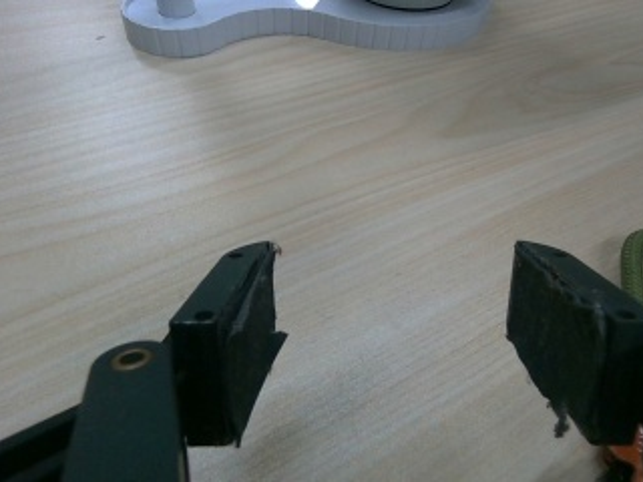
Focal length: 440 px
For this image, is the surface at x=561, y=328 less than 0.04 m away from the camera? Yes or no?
no
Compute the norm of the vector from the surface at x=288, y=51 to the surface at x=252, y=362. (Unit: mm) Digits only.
217
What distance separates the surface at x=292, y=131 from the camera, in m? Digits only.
0.207
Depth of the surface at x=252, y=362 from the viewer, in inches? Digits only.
3.3
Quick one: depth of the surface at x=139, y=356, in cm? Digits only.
7.0
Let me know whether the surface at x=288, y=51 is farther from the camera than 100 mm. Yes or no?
yes
